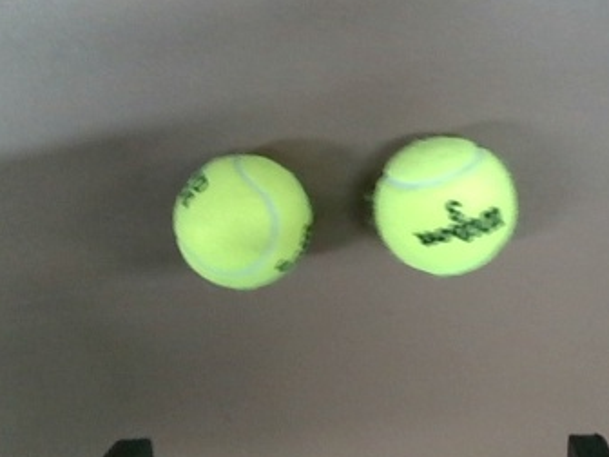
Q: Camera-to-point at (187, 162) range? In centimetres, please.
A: About 39.3 centimetres from the camera.
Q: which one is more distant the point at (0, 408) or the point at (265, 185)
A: It's the point at (0, 408).
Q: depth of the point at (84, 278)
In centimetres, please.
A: Looks like 43.4 centimetres.
